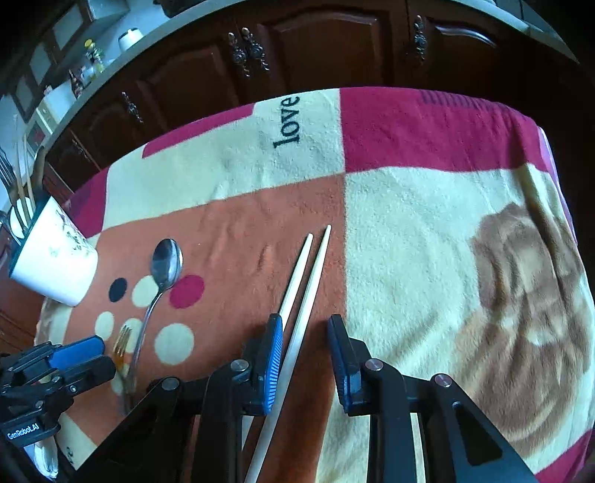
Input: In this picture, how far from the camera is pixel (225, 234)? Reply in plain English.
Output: Pixel (225, 234) has a depth from the camera of 178 mm.
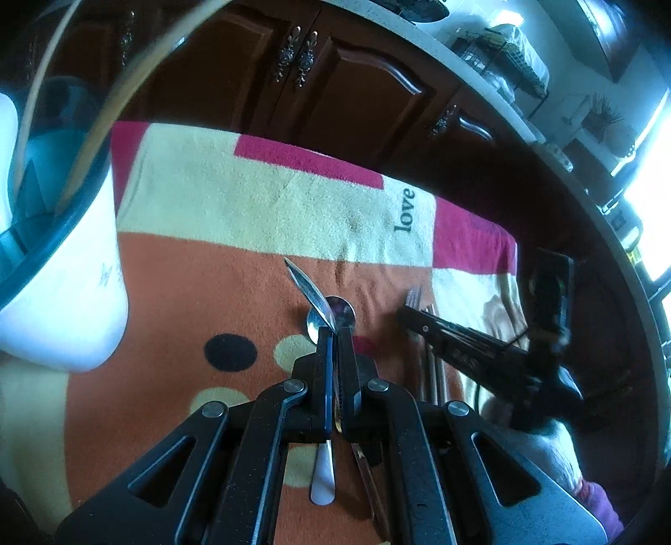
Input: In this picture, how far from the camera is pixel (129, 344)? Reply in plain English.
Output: Pixel (129, 344) has a depth from the camera of 130 mm.
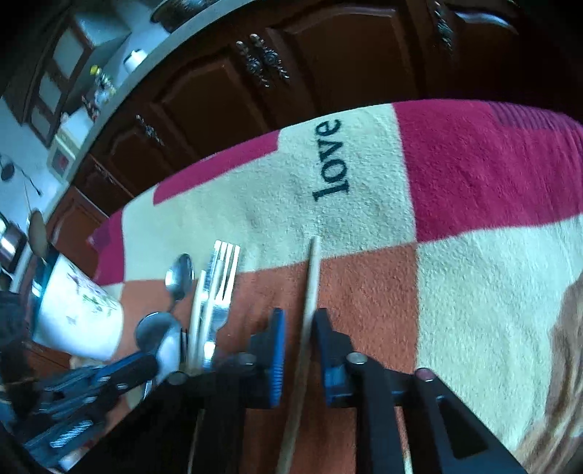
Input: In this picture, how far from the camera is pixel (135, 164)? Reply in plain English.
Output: Pixel (135, 164) has a depth from the camera of 643 mm.
